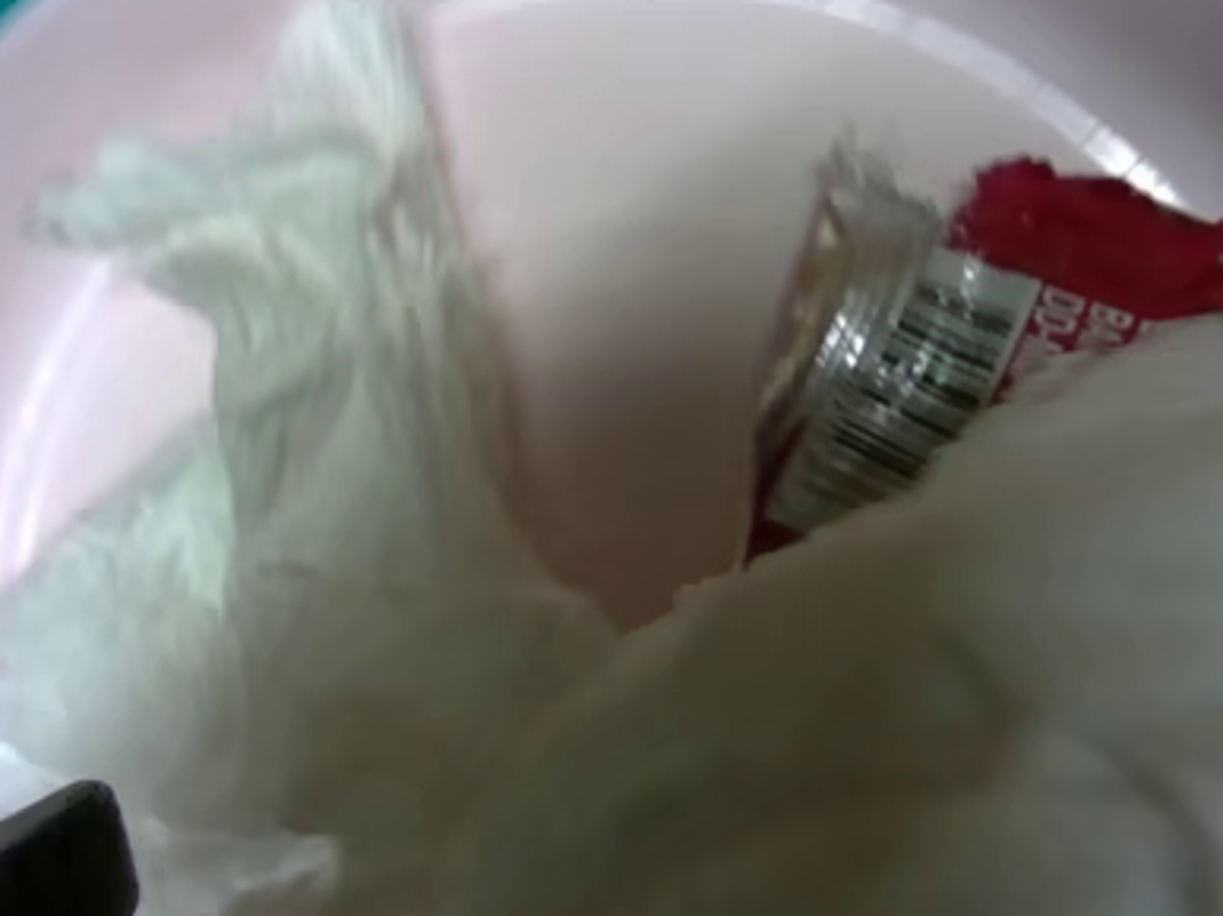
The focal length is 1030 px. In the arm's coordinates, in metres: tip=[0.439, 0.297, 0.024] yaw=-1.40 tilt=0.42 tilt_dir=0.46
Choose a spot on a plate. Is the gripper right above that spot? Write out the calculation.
Plate: at (662, 42)
Where the gripper would land: (624, 807)
Offset right in the image ≈ 0.004 m
Offset up in the image ≈ 0.080 m
Image right, in the arm's axes = (cos(yaw), sin(yaw)) = (cos(-1.40), sin(-1.40)) = (0.170, -0.985)
Image up, in the arm's axes = (-sin(yaw), cos(yaw)) = (0.985, 0.170)
Move = offset right × image right + offset up × image up = 0.004 × (0.170, -0.985) + 0.080 × (0.985, 0.170) = (0.079, 0.010) m
Goal = tip + move = (0.439, 0.297) + (0.079, 0.010) = (0.518, 0.307) m
Distance to move = √(0.079² + 0.010²) = 0.080 m
Lined up (within 0.02 m)? 0.080 ≥ 0.02, so no
